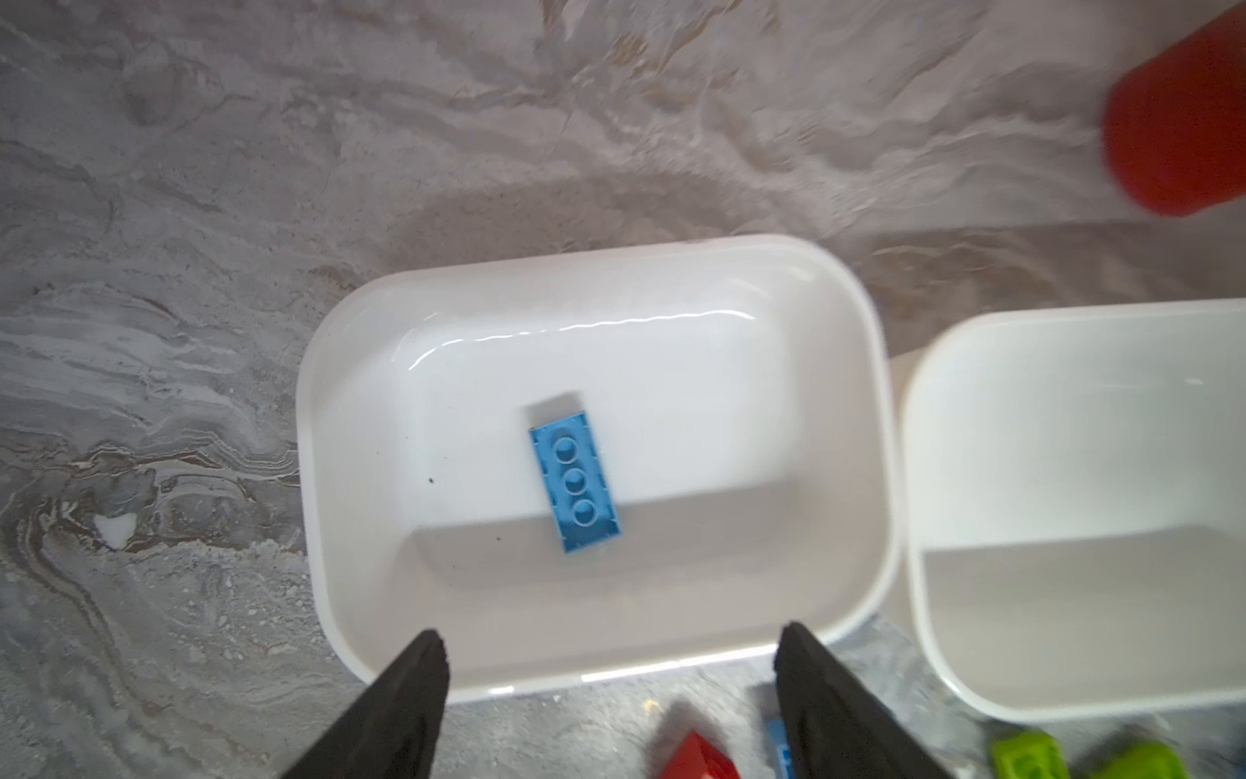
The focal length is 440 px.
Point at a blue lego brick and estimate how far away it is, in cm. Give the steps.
Pixel: (564, 447)
Opposite edges: (547, 491), (602, 473)
Span in the image = √((602 - 547)² + (491 - 473)²) = 58 px
Actual span ≈ 3.0 cm
Depth = focal length · actual span / span in the image = 440 · 3.0 / 58 = 22.8 cm
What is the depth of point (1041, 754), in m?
0.241
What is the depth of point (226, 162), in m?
0.235
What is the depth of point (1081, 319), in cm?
18.9
